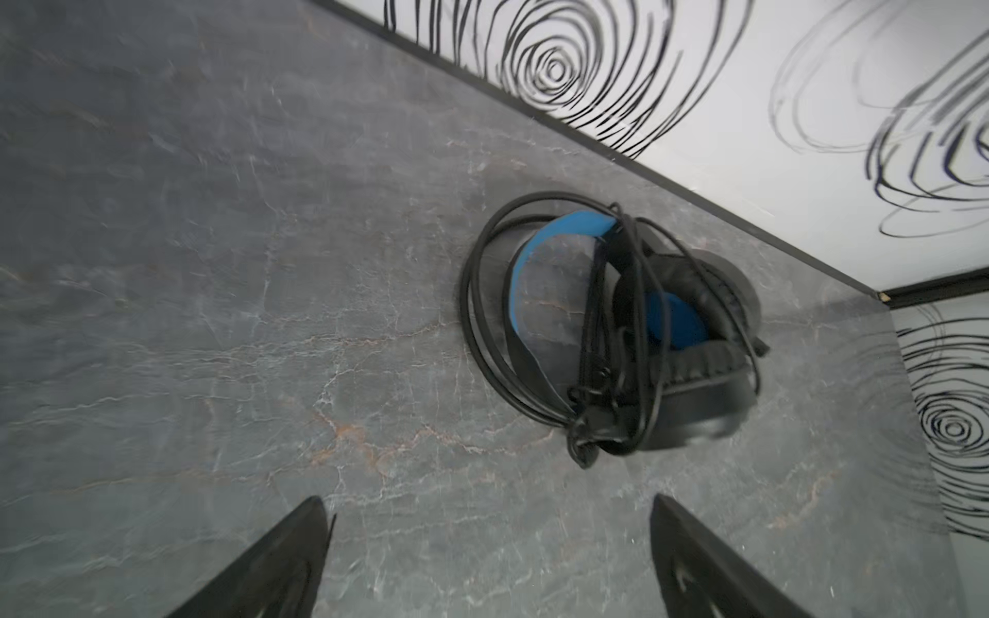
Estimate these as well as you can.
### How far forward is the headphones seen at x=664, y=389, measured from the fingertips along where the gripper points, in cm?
10.8 centimeters

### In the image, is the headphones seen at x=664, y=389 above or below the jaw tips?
above

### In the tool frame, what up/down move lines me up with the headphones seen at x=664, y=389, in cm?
4.7 centimeters down

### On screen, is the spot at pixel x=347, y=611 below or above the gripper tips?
below

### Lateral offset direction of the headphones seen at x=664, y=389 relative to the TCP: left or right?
right

